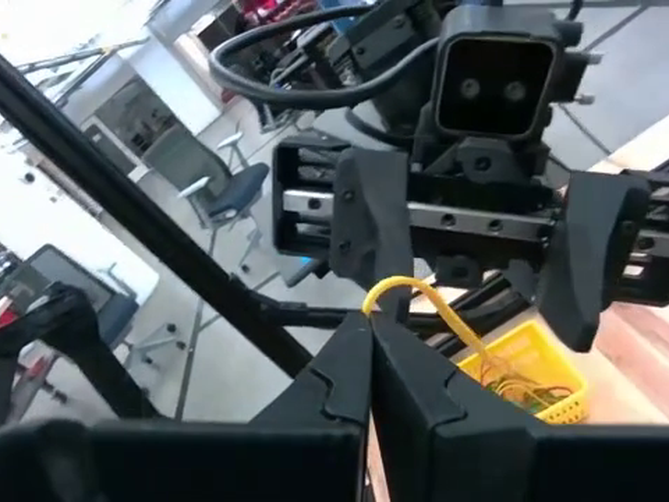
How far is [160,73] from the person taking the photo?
4.74m

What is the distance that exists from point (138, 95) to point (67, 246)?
199.3 cm

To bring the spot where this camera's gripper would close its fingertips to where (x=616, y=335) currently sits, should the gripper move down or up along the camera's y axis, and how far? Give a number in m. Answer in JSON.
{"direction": "down", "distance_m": 0.078}

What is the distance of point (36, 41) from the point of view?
400.7 centimetres

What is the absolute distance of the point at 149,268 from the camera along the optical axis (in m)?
4.03

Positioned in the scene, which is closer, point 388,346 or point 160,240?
point 388,346

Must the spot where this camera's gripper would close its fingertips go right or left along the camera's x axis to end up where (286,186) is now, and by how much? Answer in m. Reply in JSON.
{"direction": "left", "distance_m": 0.032}

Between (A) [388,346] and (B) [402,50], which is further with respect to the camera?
(B) [402,50]

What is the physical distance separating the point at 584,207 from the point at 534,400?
41.6 cm

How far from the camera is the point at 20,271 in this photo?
291.2 centimetres

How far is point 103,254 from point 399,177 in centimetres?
411.7

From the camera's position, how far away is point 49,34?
4073 mm

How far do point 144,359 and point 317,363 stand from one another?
12.265 feet

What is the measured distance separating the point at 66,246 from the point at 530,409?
404.2 centimetres

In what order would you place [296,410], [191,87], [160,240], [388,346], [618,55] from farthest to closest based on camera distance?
1. [191,87]
2. [618,55]
3. [160,240]
4. [388,346]
5. [296,410]

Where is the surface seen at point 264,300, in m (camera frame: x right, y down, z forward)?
(-0.089, 0.062, 0.567)

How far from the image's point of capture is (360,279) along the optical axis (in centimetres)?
20.1

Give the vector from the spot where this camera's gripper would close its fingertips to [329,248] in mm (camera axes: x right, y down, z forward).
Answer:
(-11, -20, 113)

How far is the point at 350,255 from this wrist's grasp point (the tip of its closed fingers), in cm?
9.5

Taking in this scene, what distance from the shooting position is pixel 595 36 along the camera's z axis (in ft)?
9.82

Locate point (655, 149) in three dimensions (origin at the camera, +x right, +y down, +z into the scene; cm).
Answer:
(48.0, -15.1, 68.1)

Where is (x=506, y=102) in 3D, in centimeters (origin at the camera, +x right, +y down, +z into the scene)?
(7.4, -6.4, 19.6)

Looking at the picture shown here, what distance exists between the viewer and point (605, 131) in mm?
2234

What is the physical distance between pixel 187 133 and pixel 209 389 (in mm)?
1768

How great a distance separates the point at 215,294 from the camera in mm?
537

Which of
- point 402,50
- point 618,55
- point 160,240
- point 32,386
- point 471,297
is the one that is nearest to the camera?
point 402,50

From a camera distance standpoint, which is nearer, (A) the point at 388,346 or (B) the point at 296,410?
(B) the point at 296,410
